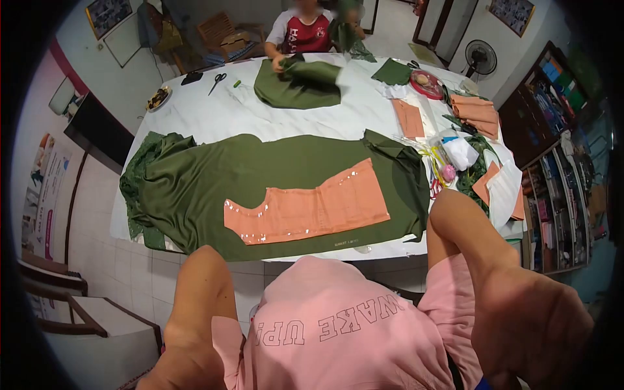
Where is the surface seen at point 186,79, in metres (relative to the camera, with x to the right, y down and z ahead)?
(-0.906, -0.801, 0.991)

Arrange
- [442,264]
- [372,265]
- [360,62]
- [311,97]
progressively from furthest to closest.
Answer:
1. [372,265]
2. [360,62]
3. [311,97]
4. [442,264]

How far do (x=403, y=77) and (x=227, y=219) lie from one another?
119.5 centimetres

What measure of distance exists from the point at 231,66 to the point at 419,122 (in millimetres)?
1176

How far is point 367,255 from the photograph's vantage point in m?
0.659

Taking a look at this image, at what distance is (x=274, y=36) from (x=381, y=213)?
1.187 m

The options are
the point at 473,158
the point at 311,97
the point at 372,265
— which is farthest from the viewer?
the point at 372,265

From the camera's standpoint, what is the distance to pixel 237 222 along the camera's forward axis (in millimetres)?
691

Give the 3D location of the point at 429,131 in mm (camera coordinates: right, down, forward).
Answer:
(553, -312, 831)

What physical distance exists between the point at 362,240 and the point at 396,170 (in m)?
0.317

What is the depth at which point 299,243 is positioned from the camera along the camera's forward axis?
2.189 ft

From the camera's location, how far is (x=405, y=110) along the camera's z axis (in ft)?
2.787

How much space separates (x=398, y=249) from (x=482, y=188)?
490 millimetres

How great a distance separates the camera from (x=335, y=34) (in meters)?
0.822

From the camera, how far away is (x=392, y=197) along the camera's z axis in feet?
2.374

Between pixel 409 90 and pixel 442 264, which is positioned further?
pixel 409 90

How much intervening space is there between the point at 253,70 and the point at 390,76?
2.654 feet

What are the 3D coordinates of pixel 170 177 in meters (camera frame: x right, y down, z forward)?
(-0.633, -0.076, 0.692)

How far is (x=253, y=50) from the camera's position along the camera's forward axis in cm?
161.5

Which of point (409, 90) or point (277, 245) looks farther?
point (409, 90)

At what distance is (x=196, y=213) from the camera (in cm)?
70.5

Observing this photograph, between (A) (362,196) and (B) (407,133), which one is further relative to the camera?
(B) (407,133)

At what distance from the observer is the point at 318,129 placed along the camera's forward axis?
831mm
